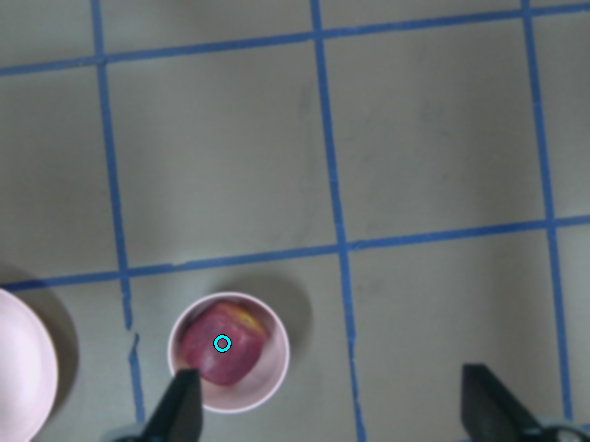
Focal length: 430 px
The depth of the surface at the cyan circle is 41.0 centimetres.
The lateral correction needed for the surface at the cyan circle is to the left.
